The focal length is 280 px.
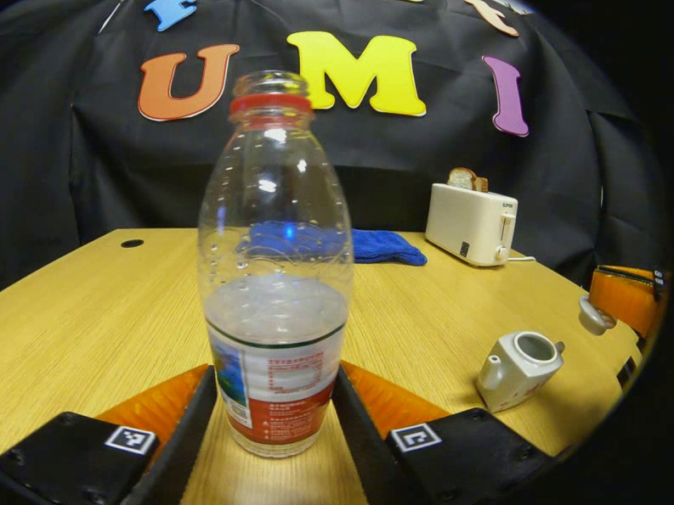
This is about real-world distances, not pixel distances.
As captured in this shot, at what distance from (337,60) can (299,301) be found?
684mm

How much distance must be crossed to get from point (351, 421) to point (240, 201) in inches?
4.29

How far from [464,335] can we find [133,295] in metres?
0.403

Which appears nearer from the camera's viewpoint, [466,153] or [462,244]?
[462,244]

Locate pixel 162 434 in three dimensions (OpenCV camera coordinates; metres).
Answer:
(-0.057, 0.076, 0.061)

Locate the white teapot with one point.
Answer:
[516,369]

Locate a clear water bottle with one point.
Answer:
(274, 304)

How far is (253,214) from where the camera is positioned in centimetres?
7.7

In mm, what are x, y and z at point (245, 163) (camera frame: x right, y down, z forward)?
(-28, -33, 78)

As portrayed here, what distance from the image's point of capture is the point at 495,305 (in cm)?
33.5

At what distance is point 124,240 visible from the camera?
18.64 inches

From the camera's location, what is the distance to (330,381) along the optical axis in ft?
0.360

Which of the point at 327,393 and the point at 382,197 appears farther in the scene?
the point at 382,197

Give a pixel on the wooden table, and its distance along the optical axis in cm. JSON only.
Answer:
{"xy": [75, 322], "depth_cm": 18.5}

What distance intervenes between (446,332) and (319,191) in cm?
25.9

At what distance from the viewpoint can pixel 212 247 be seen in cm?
8.1

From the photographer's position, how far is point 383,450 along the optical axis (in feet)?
0.218

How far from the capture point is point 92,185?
20.44 inches

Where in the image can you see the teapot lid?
[591, 314]

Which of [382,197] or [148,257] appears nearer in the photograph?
[148,257]

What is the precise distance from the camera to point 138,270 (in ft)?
1.136
